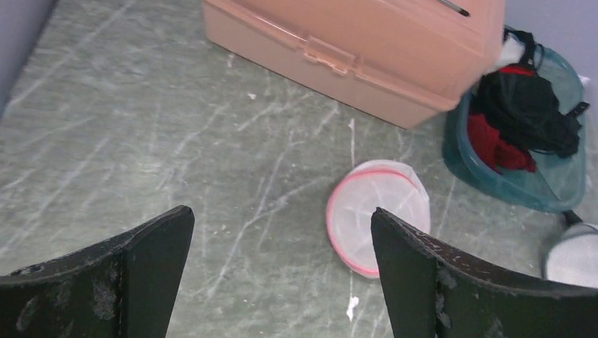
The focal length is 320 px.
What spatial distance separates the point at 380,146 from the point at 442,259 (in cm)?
49.4

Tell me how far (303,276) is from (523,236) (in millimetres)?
418

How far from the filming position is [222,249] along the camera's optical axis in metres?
0.432

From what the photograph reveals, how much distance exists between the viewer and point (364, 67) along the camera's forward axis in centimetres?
46.4

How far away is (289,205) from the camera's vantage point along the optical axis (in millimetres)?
480

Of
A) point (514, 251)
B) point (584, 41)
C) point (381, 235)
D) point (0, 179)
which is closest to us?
point (381, 235)

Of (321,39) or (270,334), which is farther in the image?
(321,39)

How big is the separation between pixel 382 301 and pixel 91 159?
45.5 centimetres

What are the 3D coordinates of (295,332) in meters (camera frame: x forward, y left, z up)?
(0.419, 0.005, -0.217)

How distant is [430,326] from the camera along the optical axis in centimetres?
8.4

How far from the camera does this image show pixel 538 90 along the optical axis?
56.2 cm

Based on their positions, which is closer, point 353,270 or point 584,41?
point 353,270

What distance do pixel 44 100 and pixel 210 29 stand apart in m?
0.259

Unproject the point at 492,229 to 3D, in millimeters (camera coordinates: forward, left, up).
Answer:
(564, -341, -106)

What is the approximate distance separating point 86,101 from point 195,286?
0.307m

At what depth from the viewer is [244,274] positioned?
42.8cm

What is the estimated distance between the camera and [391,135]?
0.579 metres

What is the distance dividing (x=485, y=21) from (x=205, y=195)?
1.427ft

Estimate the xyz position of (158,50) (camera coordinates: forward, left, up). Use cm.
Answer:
(51.6, 22.8, 19.2)

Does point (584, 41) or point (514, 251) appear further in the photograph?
point (584, 41)

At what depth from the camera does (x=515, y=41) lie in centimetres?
62.3

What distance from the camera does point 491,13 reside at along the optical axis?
420mm

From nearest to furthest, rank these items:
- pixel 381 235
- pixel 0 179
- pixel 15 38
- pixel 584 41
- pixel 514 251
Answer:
pixel 381 235, pixel 0 179, pixel 15 38, pixel 514 251, pixel 584 41
